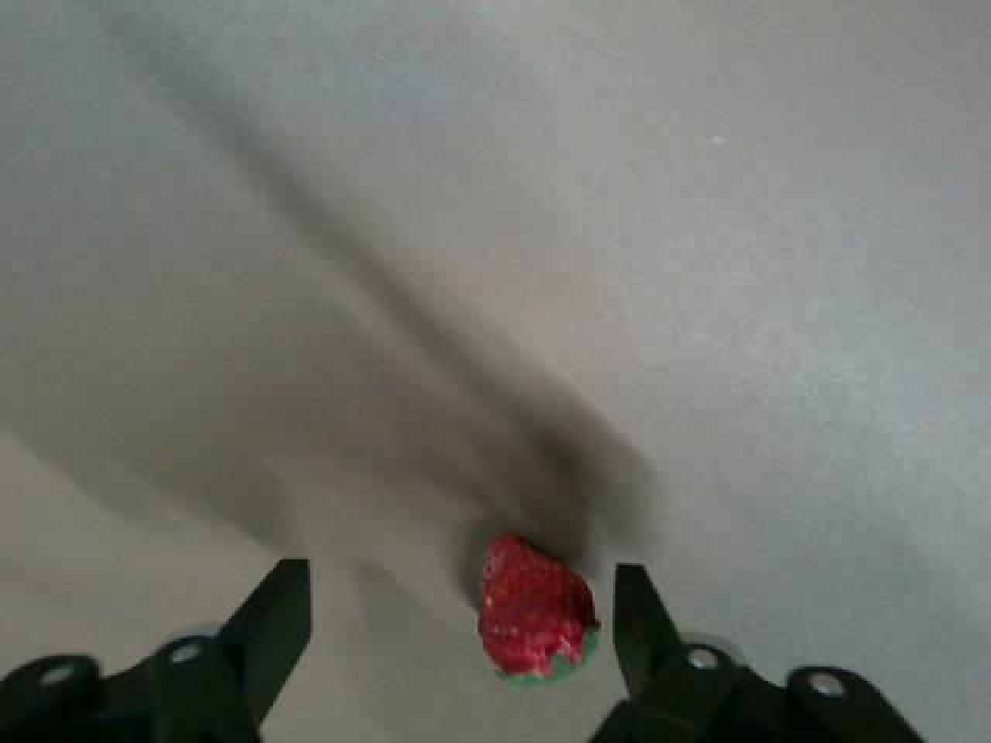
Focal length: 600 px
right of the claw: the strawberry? yes
